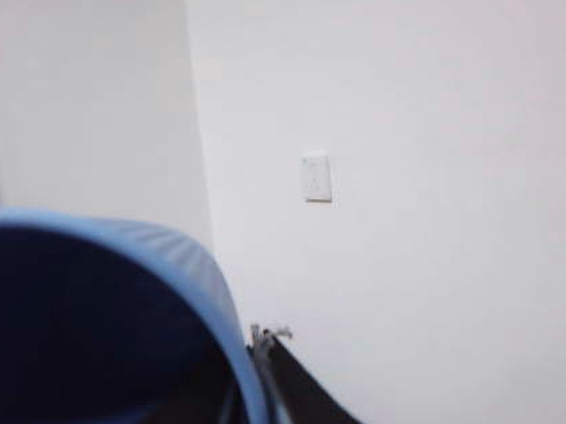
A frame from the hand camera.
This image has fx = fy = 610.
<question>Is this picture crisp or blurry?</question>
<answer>The picture is blurry, with soft edges and little fine detail.</answer>
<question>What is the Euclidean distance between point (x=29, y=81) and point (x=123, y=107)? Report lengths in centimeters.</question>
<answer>19.7</answer>
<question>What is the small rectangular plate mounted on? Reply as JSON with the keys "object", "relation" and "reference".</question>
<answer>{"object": "small rectangular plate", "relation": "on", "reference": "white wall"}</answer>
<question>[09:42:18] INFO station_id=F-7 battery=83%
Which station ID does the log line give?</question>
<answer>F-7</answer>
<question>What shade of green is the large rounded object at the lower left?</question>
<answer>It's blue, not green.</answer>
